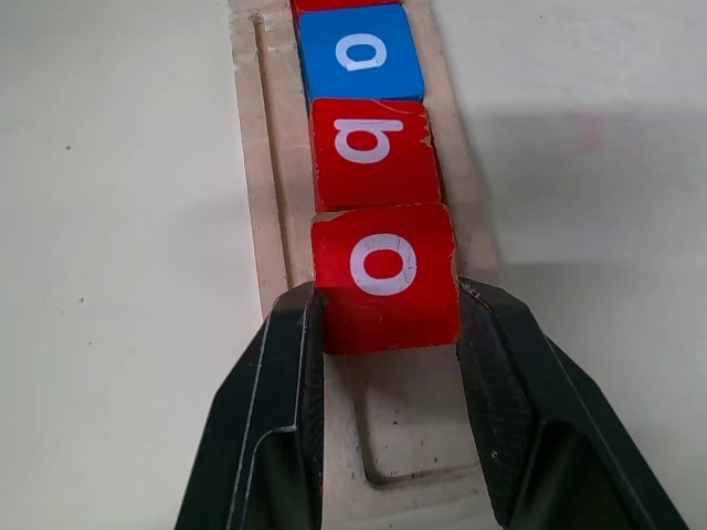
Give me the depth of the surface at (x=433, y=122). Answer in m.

About 0.124 metres from the camera.

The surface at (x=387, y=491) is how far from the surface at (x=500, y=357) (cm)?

About 4.9 centimetres apart.

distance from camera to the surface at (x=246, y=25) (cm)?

The surface at (x=246, y=25) sits about 13.3 centimetres away.

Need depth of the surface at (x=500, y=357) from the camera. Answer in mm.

Around 70 millimetres.

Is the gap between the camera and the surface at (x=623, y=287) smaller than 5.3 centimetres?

no

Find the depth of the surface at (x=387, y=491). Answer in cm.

Depth: 9.8 centimetres.

